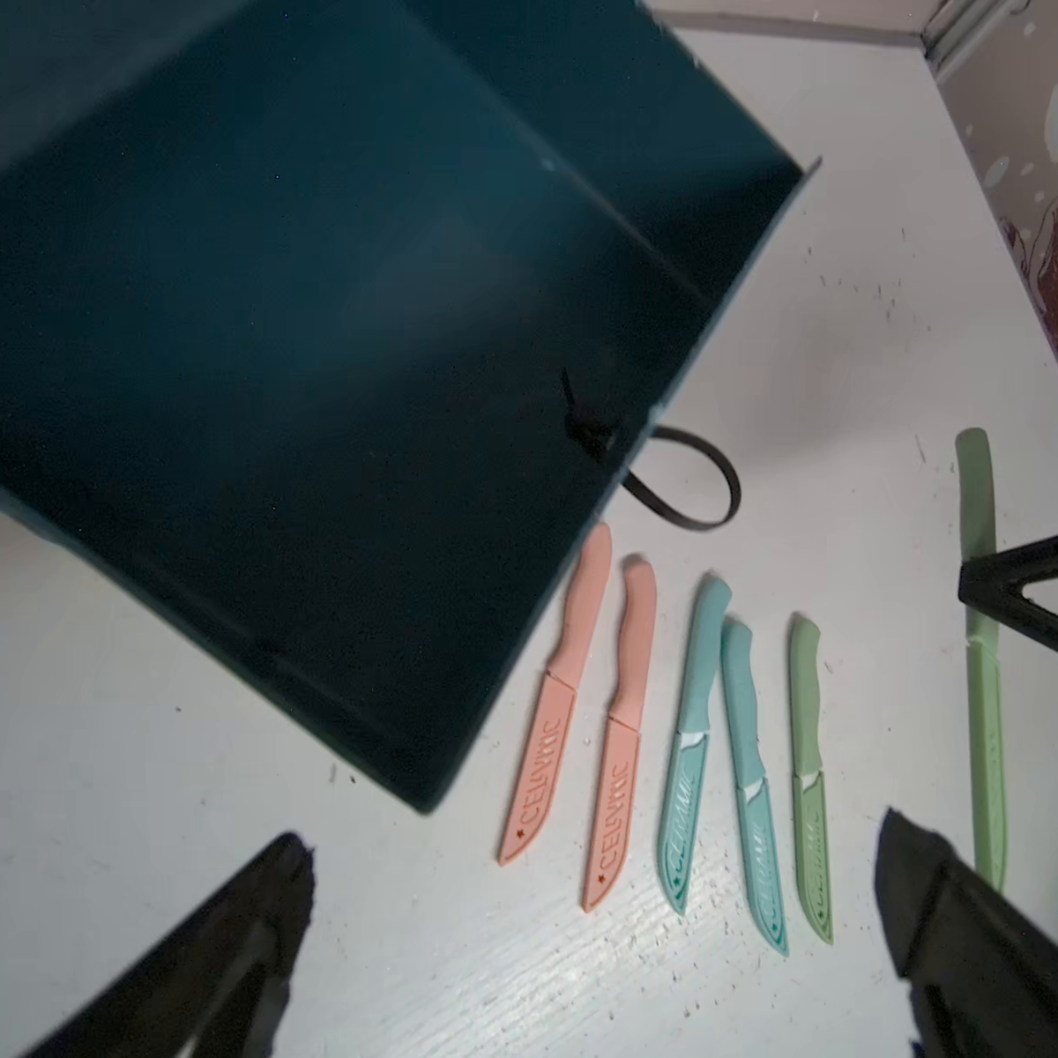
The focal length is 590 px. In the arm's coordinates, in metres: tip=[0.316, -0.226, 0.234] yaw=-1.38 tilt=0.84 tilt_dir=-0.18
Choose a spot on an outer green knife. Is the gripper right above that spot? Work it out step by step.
Outer green knife: pixel (804, 633)
Where the gripper would land: (430, 757)
Gap right in the picture ~ 0.230 m
Gap up in the picture ~ 0.066 m
Picture right, in the arm's axes = (cos(yaw), sin(yaw)) = (cos(-1.38), sin(-1.38)) = (0.190, -0.982)
Picture up, in the arm's axes = (-sin(yaw), cos(yaw)) = (0.982, 0.190)
Move = gap right * picture right + gap up * picture up = 0.230 * (0.190, -0.982) + 0.066 * (0.982, 0.190) = (0.109, -0.213) m
Goal = tip + move = (0.316, -0.226) + (0.109, -0.213) = (0.425, -0.439) m
Distance to move = sqrt(0.109**2 + (-0.213)**2) = 0.239 m
Lined up (within 0.02 m)? 0.239 >= 0.02, so no
